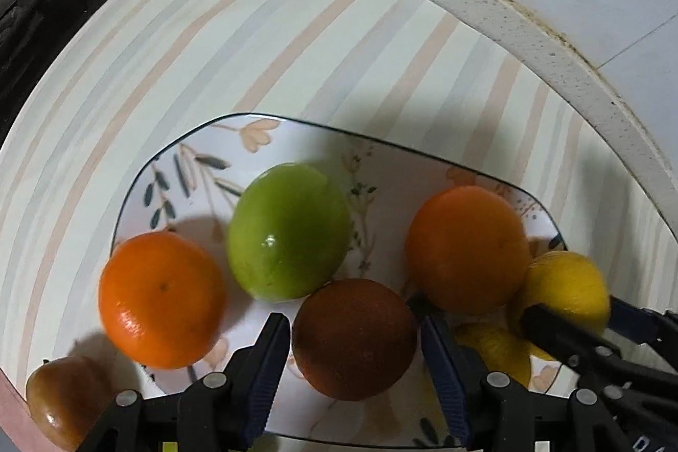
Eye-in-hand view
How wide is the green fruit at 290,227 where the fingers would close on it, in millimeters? Looks like 58 millimeters.
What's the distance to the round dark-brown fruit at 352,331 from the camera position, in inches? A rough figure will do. Roughly 4 inches.
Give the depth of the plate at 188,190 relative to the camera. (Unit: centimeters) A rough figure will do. The plate at 188,190 sits about 15 centimeters away.
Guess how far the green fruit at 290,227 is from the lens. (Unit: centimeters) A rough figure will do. Looks like 12 centimeters.
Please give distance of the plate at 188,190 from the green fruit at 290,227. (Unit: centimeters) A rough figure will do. About 8 centimeters.
